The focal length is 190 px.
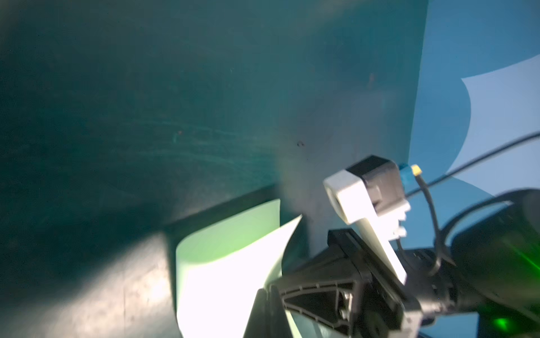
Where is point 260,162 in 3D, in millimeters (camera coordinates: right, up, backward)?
(-5, 12, -150)

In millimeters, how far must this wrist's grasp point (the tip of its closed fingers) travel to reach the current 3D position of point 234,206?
61

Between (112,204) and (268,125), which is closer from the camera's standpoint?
(112,204)

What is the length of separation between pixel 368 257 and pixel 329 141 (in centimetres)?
11.8

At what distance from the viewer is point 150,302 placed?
4.31 inches

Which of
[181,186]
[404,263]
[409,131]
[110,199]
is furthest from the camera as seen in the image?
[409,131]

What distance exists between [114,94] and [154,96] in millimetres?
16

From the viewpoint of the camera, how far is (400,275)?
0.459ft

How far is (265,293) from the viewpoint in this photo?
0.282 ft

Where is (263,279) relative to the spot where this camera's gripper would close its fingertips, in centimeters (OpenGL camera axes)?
(-0.2, -3.5, -7.8)

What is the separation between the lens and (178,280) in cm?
11.8

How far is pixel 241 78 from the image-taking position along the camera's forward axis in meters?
0.127

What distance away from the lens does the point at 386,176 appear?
0.422 feet

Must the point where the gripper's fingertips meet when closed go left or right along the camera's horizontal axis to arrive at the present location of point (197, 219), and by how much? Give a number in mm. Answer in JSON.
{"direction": "left", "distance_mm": 44}

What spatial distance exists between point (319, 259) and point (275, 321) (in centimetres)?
11.4

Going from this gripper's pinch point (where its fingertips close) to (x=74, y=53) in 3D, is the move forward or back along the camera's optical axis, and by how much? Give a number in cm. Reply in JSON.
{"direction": "back", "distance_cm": 1.8}

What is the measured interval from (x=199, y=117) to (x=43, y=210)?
77 mm

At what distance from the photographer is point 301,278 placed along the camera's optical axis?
0.165 m

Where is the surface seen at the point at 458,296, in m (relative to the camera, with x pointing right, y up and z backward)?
(0.147, -0.083, -0.143)

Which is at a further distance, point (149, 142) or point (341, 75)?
point (341, 75)

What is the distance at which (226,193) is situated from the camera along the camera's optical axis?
133 mm

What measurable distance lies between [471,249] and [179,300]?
0.210 meters

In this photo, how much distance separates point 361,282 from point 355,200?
0.067 metres

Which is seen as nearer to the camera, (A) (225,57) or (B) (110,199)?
(B) (110,199)

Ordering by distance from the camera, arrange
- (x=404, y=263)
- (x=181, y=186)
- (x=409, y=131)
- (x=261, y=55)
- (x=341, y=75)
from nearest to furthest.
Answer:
(x=181, y=186)
(x=261, y=55)
(x=404, y=263)
(x=341, y=75)
(x=409, y=131)

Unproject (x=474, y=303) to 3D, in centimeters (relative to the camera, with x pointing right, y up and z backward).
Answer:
(15.3, -8.5, -13.7)

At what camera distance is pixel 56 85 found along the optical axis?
7.4 cm
